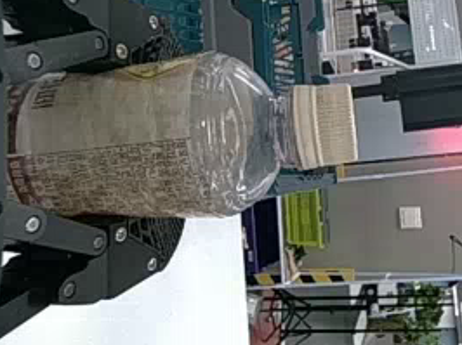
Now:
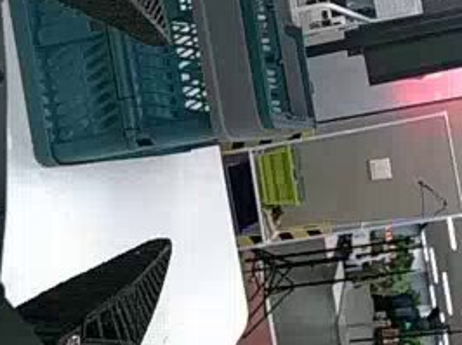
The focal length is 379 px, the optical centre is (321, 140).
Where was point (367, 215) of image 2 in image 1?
[393, 266]
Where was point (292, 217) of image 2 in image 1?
[314, 259]
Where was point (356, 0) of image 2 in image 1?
[399, 42]
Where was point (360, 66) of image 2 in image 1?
[395, 112]
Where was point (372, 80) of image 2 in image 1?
[407, 127]
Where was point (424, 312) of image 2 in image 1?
out of view
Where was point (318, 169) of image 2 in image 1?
[346, 211]
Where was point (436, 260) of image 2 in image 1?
out of view
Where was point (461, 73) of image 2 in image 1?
out of view
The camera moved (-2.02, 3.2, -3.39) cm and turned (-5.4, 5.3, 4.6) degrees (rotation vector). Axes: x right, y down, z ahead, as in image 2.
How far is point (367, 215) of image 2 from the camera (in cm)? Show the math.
Same point in image 1: (393, 266)
Lens distortion: small
Corrected for the turn = (393, 266) rotated by (5.4, -5.3, -4.6) degrees = (364, 221)
Disparity in y = 221 - 215 = 6 px, too small to triangulate
Depth by eye ≈ 236.4 cm
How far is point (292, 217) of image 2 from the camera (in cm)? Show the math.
Same point in image 1: (314, 259)
Lens distortion: small
Corrected for the turn = (314, 259) rotated by (5.4, -5.3, -4.6) degrees = (287, 223)
Disparity in y = 223 - 217 = 6 px, too small to triangulate
Depth by eye ≈ 244.5 cm
